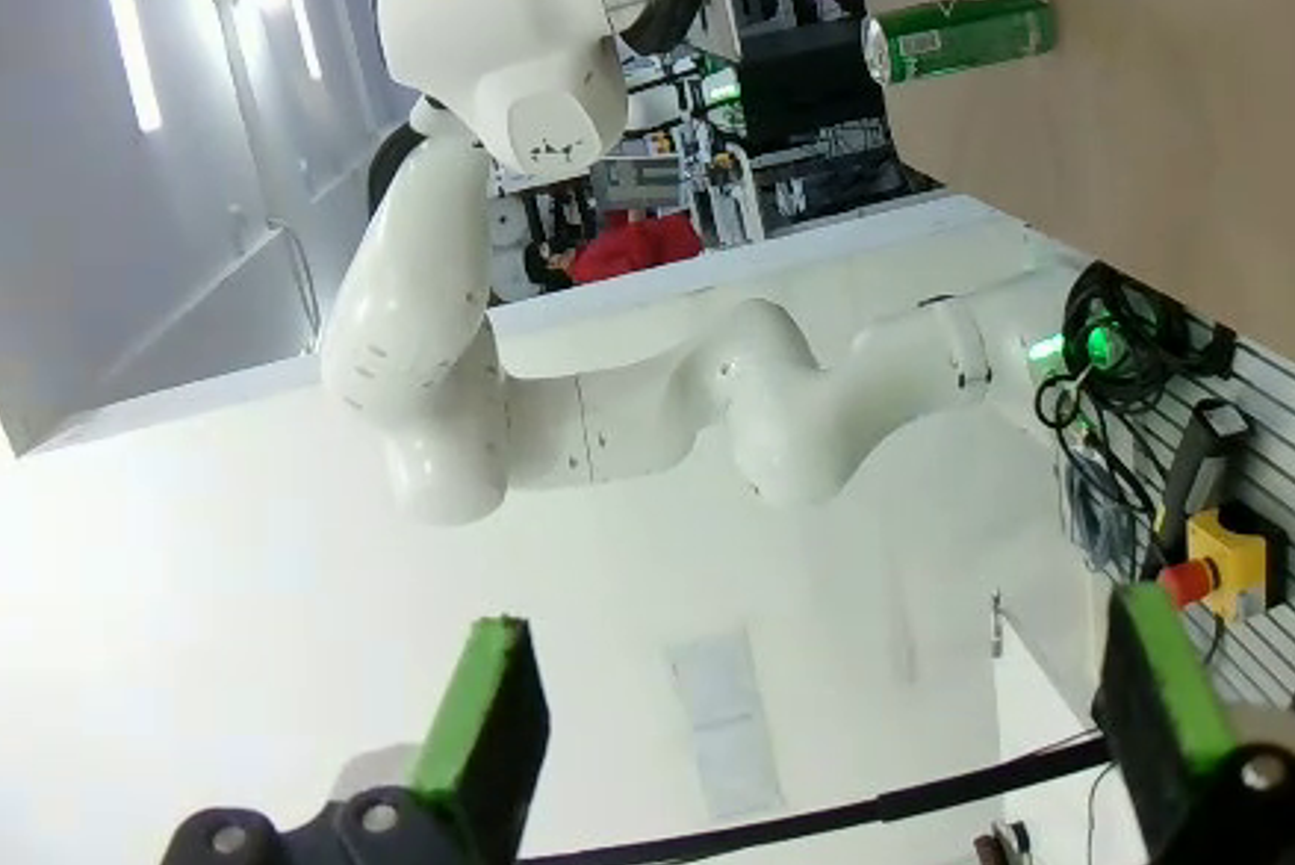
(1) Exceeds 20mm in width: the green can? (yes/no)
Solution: Yes.
